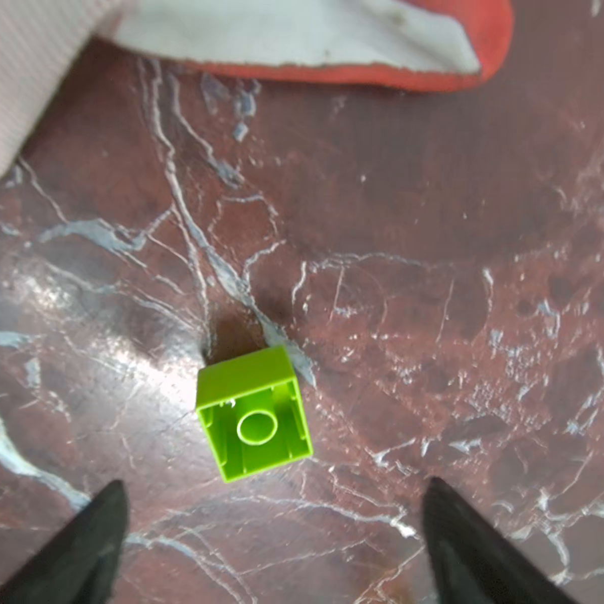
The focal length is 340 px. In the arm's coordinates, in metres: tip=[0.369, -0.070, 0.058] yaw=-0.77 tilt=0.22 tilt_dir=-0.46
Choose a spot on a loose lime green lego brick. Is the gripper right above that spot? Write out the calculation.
Loose lime green lego brick: at (255, 413)
Spot straight below the gripper: (262, 438)
Offset right in the picture ≈ -0.002 m
Offset up in the picture ≈ 0.005 m
Picture right, in the arm's axes = (cos(yaw), sin(yaw)) = (cos(-0.77), sin(-0.77)) = (0.718, -0.696)
Picture up, in the arm's axes = (-sin(yaw), cos(yaw)) = (0.696, 0.718)
Move = offset right × picture right + offset up × picture up = -0.002 × (0.718, -0.696) + 0.005 × (0.696, 0.718) = (0.002, 0.005) m
New position = tip + move = (0.369, -0.070) + (0.002, 0.005) = (0.371, -0.065) m
Length of the move = √(0.002² + 0.005²) = 0.005 m
Lined up (within 0.02 m)? 0.005 < 0.02, so yes
